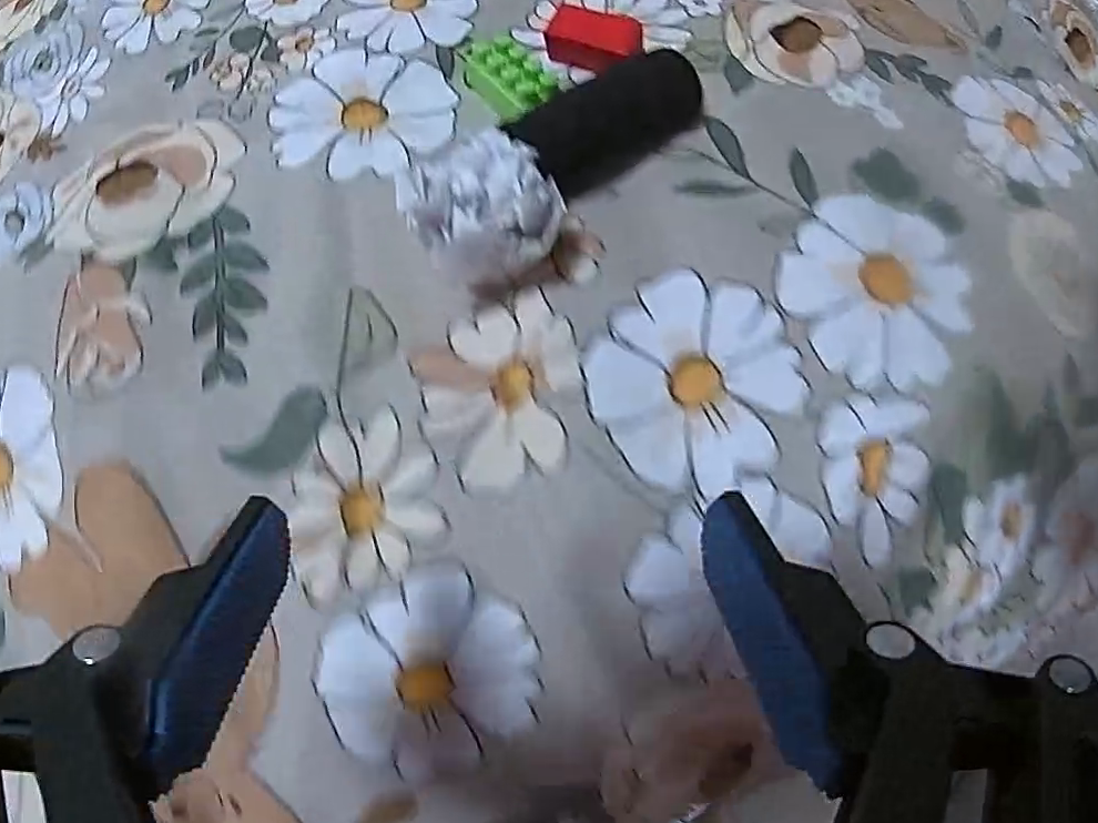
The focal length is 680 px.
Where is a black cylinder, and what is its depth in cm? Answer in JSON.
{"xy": [610, 117], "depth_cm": 23.8}
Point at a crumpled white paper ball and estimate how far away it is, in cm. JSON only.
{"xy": [487, 204], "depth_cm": 20.4}
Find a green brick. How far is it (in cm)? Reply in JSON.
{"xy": [511, 74], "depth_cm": 25.8}
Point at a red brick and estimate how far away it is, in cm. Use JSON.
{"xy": [592, 30], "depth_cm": 27.0}
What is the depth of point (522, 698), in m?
0.171
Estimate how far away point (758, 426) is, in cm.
20.0
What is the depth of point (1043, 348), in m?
0.205
